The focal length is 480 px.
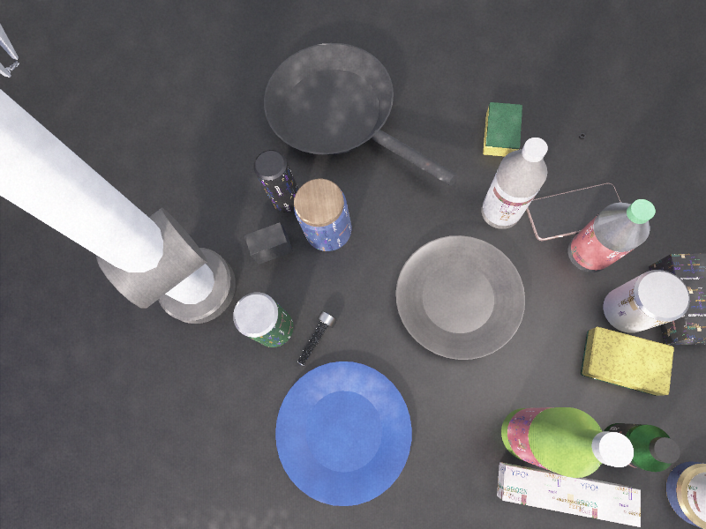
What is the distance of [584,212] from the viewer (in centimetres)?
80.9

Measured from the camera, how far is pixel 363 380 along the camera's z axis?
753mm

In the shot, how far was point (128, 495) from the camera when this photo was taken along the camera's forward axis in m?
0.74

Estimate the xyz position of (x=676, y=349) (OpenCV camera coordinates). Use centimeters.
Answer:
(50.4, 13.3, 74.1)

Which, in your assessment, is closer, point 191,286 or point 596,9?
point 191,286

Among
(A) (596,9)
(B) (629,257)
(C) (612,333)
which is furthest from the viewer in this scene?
(A) (596,9)

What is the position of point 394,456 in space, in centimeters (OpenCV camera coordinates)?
(6.3, 28.9, 71.6)

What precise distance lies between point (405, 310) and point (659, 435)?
0.38 meters

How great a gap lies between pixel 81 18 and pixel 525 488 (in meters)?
1.24

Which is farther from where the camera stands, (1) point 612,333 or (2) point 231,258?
(2) point 231,258

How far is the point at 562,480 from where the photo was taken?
0.67m

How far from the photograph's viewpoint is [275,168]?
0.74 metres

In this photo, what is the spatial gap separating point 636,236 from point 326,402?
51.4 cm

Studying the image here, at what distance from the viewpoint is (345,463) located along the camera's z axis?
2.381 feet

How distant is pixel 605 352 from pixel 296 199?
0.52 meters

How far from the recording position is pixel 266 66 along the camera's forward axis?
95.9 cm

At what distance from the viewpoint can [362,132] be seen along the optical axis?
89.3 cm

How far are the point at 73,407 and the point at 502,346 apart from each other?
2.311 feet

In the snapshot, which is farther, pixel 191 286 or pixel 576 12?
pixel 576 12

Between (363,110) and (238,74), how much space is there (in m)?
0.27

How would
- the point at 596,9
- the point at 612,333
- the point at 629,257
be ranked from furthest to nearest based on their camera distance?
the point at 596,9
the point at 629,257
the point at 612,333

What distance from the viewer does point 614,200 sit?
0.81 meters

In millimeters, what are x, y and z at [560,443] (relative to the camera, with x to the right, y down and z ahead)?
(224, 193, 513)
